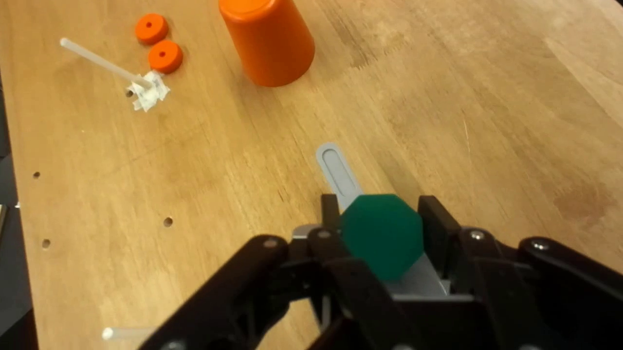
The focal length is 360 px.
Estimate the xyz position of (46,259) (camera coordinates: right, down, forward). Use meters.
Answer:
(-0.263, 0.082, 0.352)

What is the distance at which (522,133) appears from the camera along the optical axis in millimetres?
295

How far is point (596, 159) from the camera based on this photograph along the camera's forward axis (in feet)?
0.913

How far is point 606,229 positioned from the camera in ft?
0.864

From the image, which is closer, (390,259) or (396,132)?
(390,259)

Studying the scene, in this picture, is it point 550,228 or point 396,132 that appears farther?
point 396,132

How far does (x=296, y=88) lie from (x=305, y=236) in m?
0.245

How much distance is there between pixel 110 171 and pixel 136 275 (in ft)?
0.375

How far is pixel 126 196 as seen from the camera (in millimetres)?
356

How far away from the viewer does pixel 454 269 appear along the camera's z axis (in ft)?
0.424

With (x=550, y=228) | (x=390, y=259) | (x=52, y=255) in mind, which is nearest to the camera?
(x=390, y=259)

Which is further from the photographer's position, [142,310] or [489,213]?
[142,310]

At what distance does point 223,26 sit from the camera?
1.292 ft

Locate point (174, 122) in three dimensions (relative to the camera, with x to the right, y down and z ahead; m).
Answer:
(-0.143, -0.057, 0.371)

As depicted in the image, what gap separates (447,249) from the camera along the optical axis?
0.438ft

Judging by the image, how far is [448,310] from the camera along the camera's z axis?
92mm

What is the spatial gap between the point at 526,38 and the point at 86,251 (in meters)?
0.455

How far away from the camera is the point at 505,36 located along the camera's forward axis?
0.323m

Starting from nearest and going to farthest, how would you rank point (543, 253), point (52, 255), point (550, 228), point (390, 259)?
point (543, 253)
point (390, 259)
point (550, 228)
point (52, 255)

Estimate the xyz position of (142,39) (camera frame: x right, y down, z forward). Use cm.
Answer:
(-19.1, -15.4, 39.9)

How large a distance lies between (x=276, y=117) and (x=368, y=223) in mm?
214

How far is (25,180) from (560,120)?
20.66 inches

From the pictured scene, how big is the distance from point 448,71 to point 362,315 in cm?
29.8
